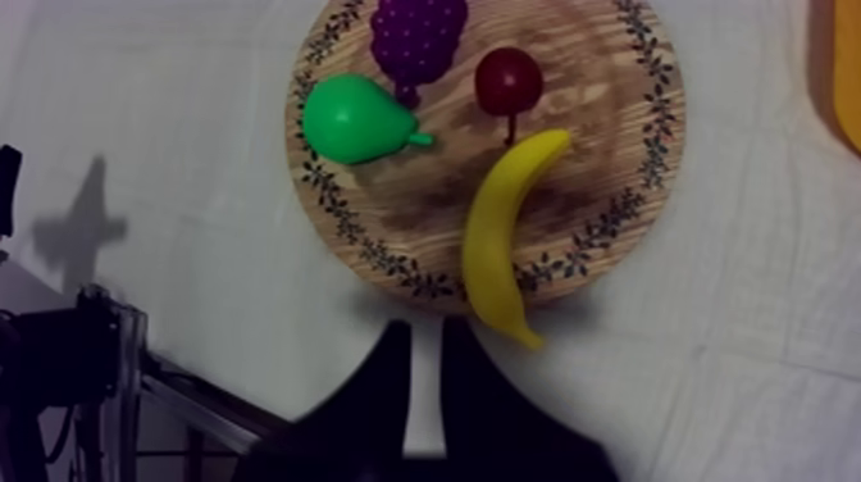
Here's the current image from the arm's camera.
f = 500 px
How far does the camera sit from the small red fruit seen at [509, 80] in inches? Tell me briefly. 12.3 in, roughly.
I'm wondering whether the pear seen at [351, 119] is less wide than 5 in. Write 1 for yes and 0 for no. 1
